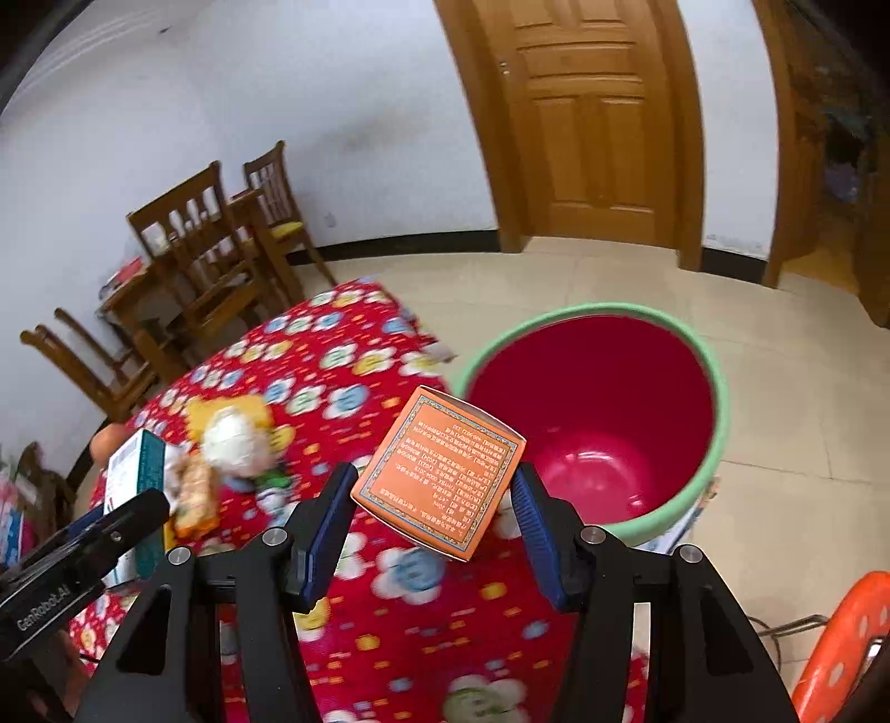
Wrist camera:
I'm about to grab the orange box. How wide is it in meters? 0.042
Can you tell me which is farther away, the orange box or the green-rimmed red bucket? green-rimmed red bucket
